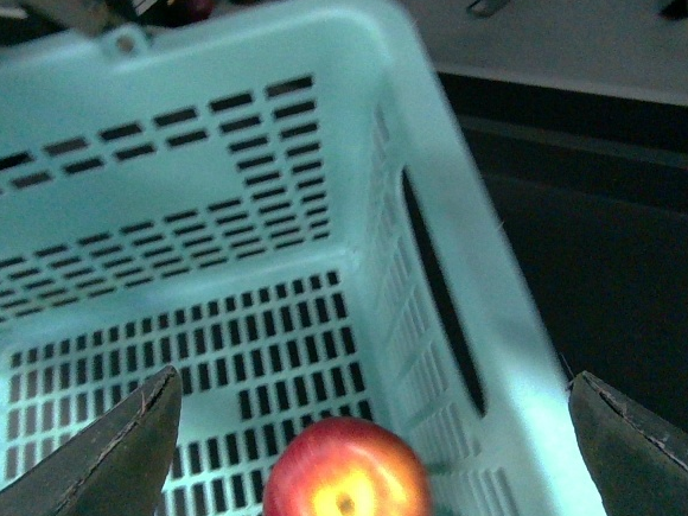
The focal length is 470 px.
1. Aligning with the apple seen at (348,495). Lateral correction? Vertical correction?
Left by 0 inches, down by 5 inches
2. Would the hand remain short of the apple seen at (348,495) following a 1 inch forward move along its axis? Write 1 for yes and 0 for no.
1
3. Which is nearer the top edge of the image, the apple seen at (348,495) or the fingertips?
The fingertips
